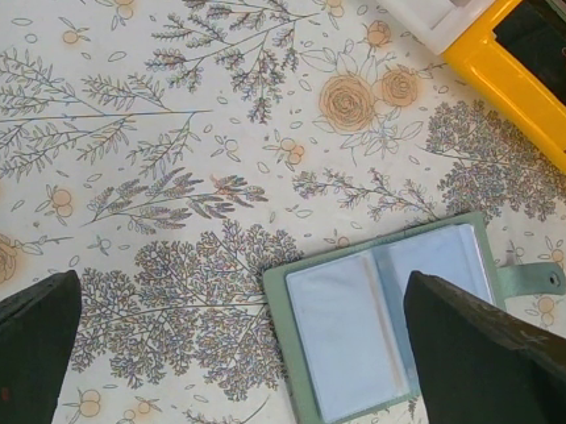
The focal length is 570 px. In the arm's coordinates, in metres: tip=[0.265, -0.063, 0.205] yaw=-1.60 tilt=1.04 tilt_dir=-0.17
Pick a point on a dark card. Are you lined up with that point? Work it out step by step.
Dark card: pixel (536, 36)
Spot straight below the gripper: (174, 296)
Gap right in the picture ≈ 0.257 m
Gap up in the picture ≈ 0.188 m
Picture right, in the arm's axes = (cos(yaw), sin(yaw)) = (cos(-1.60), sin(-1.60)) = (-0.029, -1.000)
Picture up, in the arm's axes = (-sin(yaw), cos(yaw)) = (1.000, -0.029)
Move = gap right * picture right + gap up * picture up = 0.257 * (-0.029, -1.000) + 0.188 * (1.000, -0.029) = (0.181, -0.262) m
New position = tip + move = (0.265, -0.063) + (0.181, -0.262) = (0.446, -0.325) m
Length of the move = sqrt(0.181^2 + (-0.262)^2) = 0.318 m
Lined up (within 0.02 m)? 0.318 >= 0.02, so no
